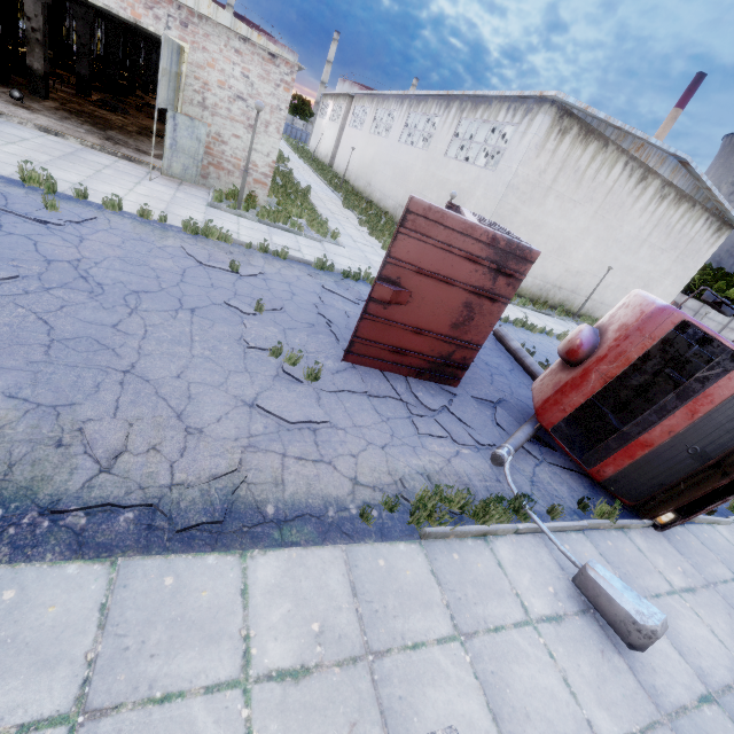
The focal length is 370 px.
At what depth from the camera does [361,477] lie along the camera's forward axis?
4.77 metres

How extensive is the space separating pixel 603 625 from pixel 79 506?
5665mm

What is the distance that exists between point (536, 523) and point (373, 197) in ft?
99.7

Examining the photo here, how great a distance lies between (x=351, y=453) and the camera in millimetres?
5066

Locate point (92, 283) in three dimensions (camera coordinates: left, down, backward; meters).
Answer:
(4.53, -1.37, -6.05)

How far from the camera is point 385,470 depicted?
199 inches

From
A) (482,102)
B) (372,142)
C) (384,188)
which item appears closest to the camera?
(482,102)

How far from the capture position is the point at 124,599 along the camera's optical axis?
9.18ft

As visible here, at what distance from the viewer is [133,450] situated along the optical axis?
3828 millimetres

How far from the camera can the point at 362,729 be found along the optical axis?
8.85ft

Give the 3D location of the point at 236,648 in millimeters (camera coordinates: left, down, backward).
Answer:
(997, 2156, -2811)

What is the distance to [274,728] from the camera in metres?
2.53

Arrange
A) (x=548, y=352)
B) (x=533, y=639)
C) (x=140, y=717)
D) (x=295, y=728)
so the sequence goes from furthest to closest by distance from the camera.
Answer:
1. (x=548, y=352)
2. (x=533, y=639)
3. (x=295, y=728)
4. (x=140, y=717)

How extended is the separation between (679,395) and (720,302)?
1.51m

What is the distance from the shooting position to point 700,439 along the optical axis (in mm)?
5582

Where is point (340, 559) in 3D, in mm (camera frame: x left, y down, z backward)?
(274, 1952, -3729)

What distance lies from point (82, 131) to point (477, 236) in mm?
16109

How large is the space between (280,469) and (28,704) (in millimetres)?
2523

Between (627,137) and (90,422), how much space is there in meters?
22.7

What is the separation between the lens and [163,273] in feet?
23.8

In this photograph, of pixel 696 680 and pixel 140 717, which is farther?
pixel 696 680

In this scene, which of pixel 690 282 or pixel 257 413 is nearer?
pixel 257 413

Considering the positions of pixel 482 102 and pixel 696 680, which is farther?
pixel 482 102
